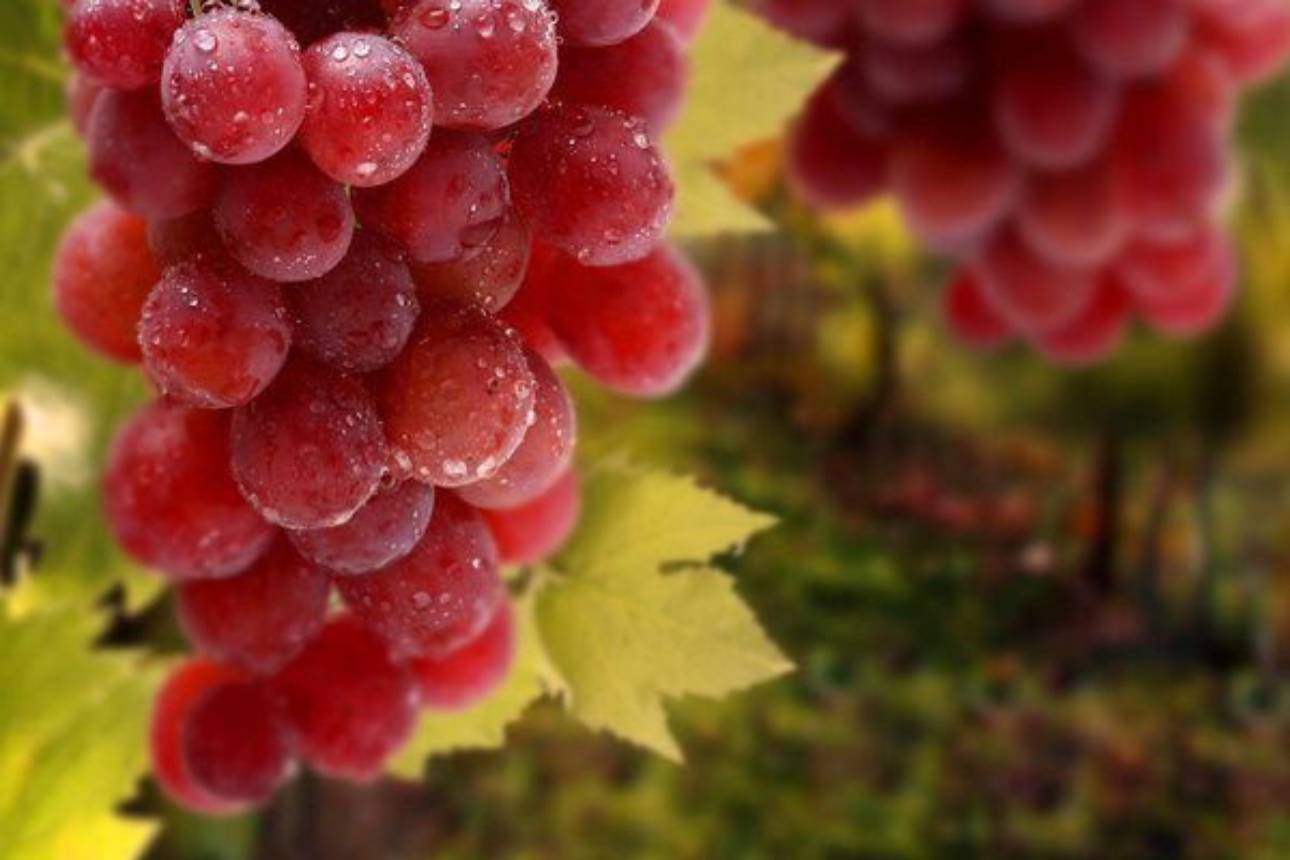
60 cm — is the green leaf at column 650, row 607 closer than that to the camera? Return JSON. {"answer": true}
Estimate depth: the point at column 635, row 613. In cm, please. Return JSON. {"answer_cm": 36.6}
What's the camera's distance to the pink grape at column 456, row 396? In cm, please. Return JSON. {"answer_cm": 28.1}
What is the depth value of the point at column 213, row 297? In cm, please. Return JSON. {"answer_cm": 27.8}
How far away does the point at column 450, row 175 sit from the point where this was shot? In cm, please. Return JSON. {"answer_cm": 28.0}
